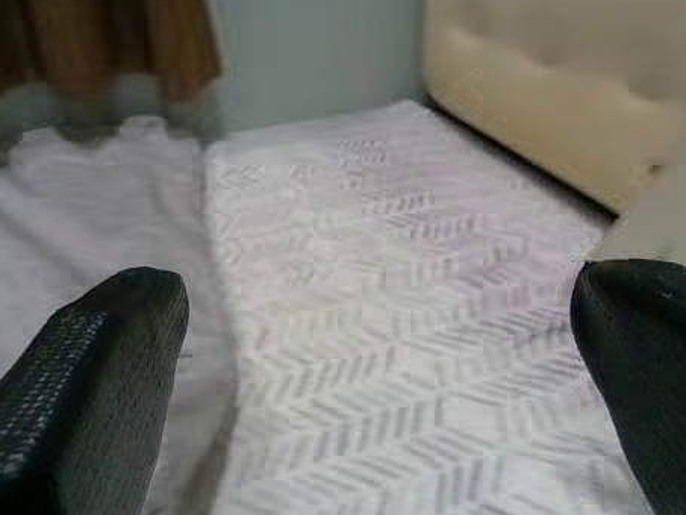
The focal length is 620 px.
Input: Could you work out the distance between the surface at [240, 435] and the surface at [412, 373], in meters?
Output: Approx. 0.155 m.
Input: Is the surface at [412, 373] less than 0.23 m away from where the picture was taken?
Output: No.
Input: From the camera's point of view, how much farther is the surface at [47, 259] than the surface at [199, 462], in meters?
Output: Approx. 0.222 m.
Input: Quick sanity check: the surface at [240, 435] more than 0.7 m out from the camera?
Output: No.
